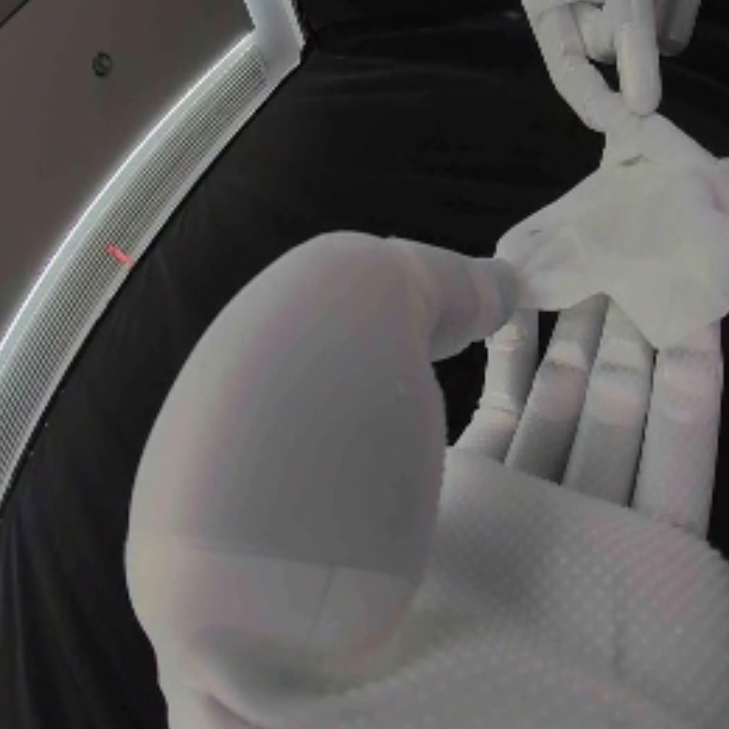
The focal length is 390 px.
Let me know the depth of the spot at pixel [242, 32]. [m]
1.156 metres
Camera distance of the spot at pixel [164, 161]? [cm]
112.2 centimetres
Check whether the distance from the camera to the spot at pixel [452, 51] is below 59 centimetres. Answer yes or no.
No
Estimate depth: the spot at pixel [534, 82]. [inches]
32.7 inches
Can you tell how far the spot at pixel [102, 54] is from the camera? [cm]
86.7 centimetres
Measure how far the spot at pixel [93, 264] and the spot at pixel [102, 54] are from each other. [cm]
53.3 centimetres
